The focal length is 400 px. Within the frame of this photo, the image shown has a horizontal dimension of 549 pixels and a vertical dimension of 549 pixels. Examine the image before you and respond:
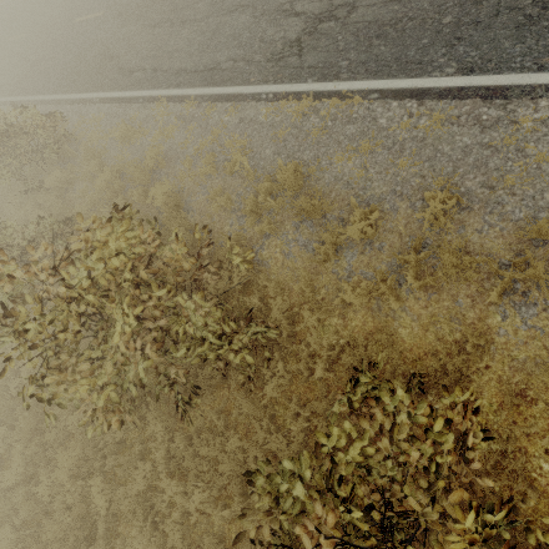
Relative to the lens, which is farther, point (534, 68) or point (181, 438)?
point (181, 438)

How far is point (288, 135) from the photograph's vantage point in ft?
25.7

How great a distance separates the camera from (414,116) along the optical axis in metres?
6.41

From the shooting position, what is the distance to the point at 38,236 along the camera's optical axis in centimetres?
983

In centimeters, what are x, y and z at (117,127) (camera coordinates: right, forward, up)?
(-462, 1146, 436)

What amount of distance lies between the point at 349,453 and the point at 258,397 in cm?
314

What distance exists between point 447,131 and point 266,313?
4.26 metres

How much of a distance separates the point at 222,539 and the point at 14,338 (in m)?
4.24

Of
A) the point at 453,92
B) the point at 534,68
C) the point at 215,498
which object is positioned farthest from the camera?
the point at 215,498

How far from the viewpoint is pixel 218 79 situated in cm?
935

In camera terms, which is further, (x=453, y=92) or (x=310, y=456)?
(x=453, y=92)

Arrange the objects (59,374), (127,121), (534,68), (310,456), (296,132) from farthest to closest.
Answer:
(127,121) → (296,132) → (534,68) → (59,374) → (310,456)

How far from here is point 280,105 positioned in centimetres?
798

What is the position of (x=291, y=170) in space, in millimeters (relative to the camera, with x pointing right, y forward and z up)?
(308, 7016, 1898)

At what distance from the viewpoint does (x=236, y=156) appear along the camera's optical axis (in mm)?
7833

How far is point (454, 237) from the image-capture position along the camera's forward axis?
5601mm

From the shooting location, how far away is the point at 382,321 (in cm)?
554

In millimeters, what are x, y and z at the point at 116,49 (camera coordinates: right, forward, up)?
(-5294, 12755, 7587)

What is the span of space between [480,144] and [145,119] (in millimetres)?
8851

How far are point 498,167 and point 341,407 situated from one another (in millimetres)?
4015

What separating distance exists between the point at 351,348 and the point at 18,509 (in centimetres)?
806

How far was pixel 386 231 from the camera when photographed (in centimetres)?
618
